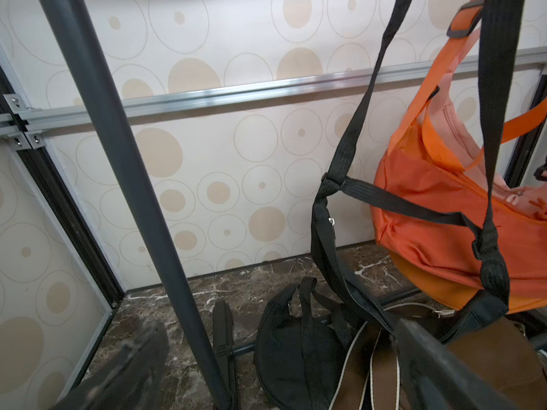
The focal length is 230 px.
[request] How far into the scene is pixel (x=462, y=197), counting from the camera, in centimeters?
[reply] 30.0 cm
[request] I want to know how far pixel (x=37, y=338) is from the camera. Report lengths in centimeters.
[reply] 43.8 cm
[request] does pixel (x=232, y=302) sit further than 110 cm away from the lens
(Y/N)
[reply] N
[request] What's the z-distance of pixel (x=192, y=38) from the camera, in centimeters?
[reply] 44.1 cm
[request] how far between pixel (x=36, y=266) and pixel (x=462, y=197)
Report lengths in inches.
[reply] 29.1 in
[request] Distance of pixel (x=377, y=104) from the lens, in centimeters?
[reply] 54.6 cm
